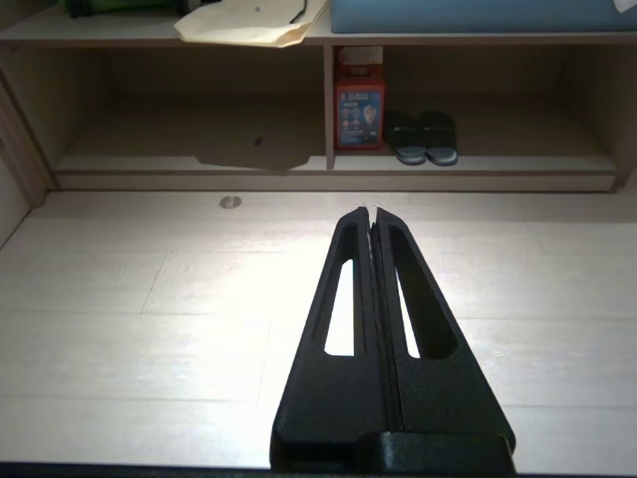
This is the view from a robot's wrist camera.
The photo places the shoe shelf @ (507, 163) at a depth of 4.0 feet.
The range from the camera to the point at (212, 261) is 3.5 feet.
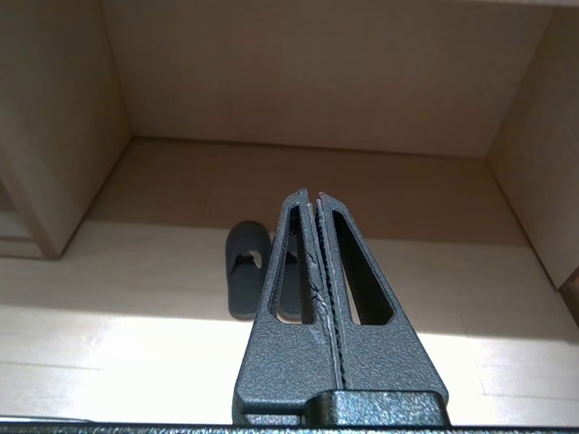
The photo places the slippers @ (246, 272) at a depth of 2.9 feet.
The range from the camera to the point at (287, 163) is 3.9 feet.
